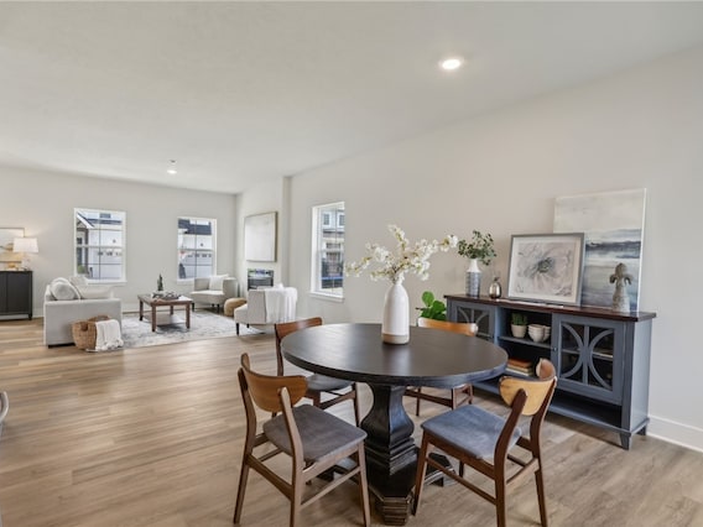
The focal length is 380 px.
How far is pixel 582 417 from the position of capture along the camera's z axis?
8.93ft

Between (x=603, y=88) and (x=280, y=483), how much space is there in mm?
3515

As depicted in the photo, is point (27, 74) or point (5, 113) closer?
point (27, 74)

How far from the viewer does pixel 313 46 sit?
262cm

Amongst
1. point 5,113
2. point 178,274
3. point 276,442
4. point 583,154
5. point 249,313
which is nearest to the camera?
point 276,442

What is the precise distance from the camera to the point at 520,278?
3.34 m

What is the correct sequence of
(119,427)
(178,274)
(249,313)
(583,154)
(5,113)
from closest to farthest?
(119,427), (583,154), (5,113), (249,313), (178,274)

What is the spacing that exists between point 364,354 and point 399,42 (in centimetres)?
207

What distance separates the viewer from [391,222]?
190 inches

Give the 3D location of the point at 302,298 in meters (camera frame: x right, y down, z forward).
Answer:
(-0.86, 0.61, 6.58)

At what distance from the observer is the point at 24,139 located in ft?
15.6

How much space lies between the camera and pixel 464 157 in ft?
13.1

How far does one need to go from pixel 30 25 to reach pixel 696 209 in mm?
4550

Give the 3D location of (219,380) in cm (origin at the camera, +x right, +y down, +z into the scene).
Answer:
(-130, 114, 366)

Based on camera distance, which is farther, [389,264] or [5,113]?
[5,113]

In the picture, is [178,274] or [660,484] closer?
[660,484]

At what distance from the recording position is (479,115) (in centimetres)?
385

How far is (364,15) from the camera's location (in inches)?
90.2

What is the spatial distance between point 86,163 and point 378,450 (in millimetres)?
6602

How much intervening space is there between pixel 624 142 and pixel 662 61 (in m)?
0.57

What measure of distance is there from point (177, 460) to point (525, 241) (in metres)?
3.10

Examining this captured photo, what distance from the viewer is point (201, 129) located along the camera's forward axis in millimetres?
4322

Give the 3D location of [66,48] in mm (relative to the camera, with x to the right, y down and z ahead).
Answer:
(-2058, -1547, 2648)
